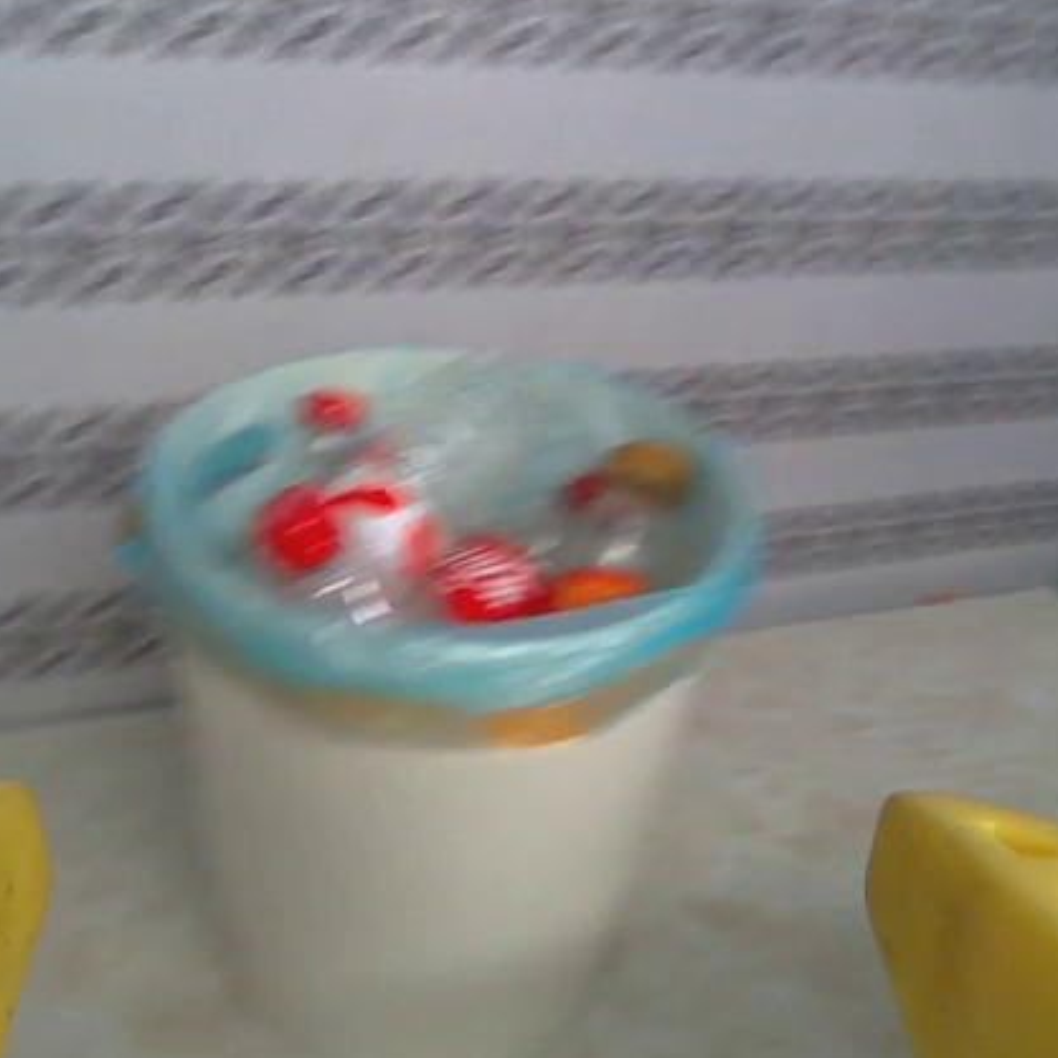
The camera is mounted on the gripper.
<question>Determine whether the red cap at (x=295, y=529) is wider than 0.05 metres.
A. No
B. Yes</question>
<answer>A.</answer>
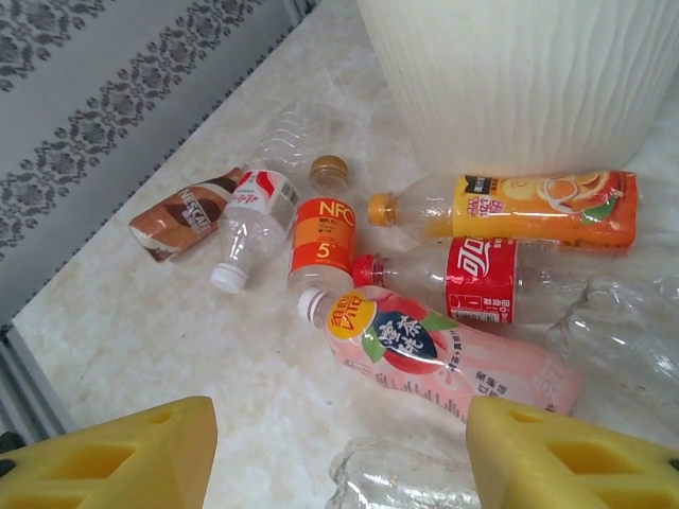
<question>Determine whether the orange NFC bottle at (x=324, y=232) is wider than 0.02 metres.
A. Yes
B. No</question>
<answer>A.</answer>
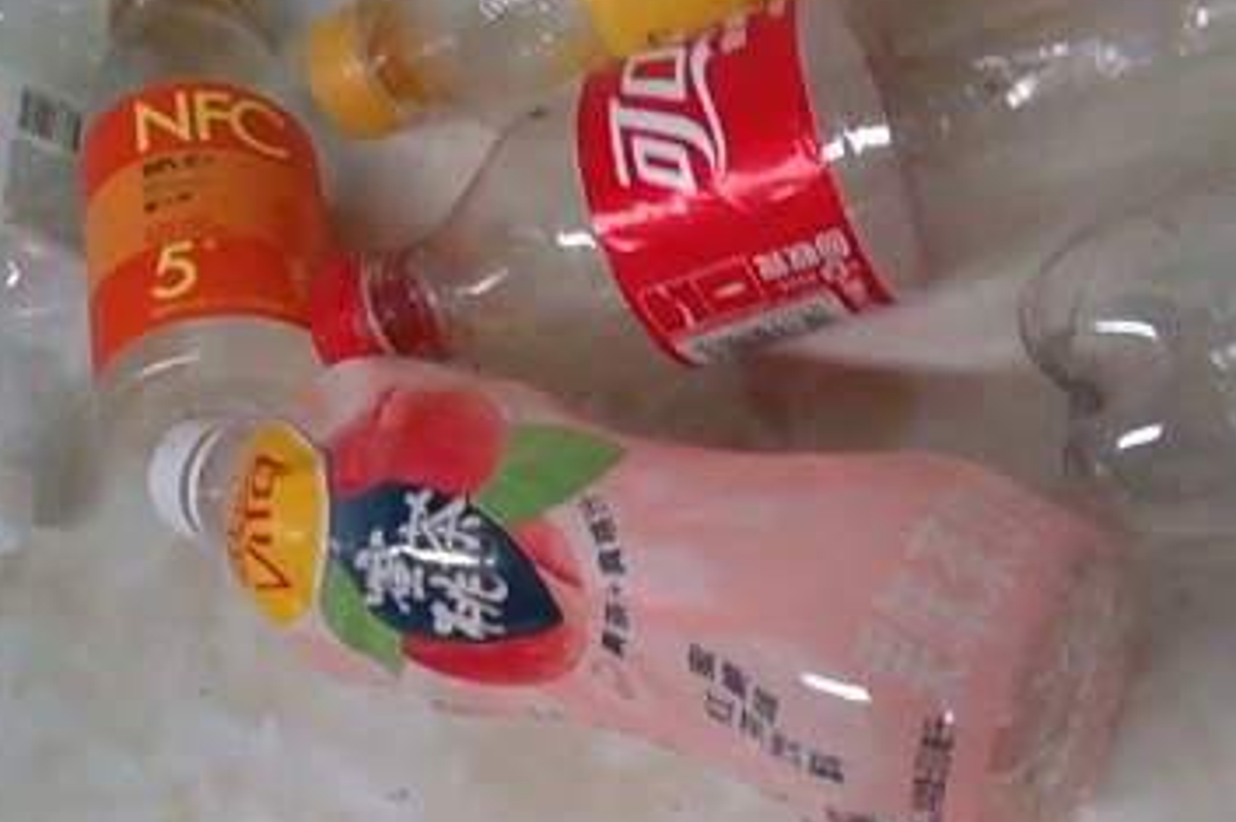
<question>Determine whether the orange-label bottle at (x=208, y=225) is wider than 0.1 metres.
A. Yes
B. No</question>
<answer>B.</answer>
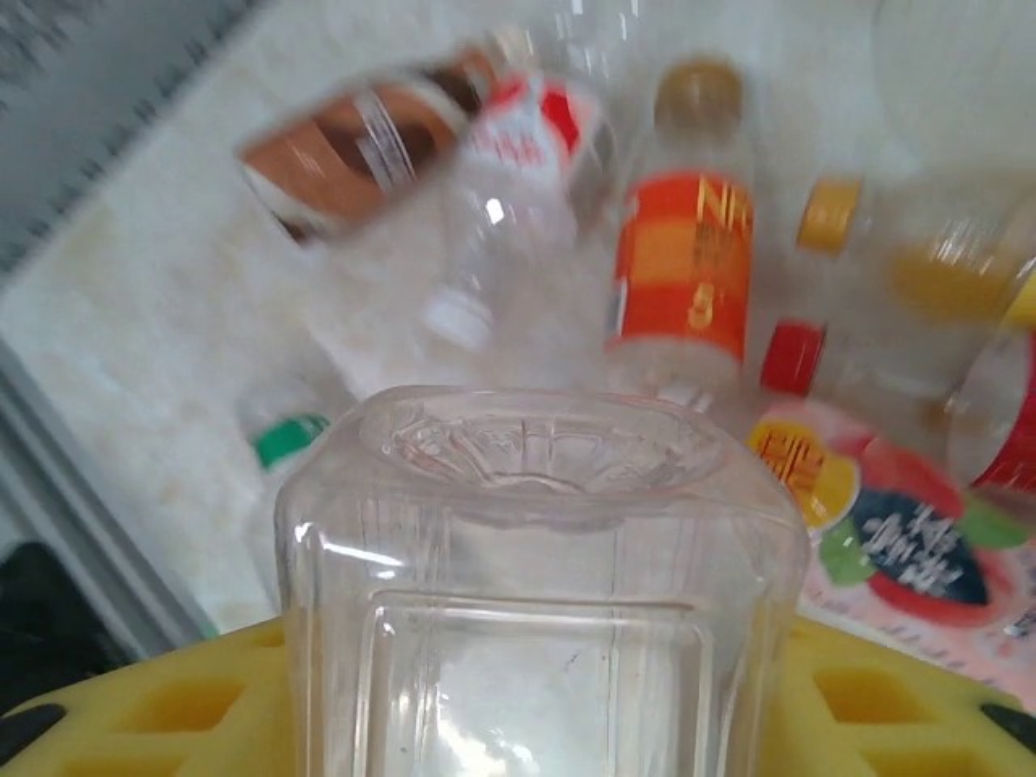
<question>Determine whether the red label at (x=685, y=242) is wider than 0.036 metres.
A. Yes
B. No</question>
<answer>A.</answer>
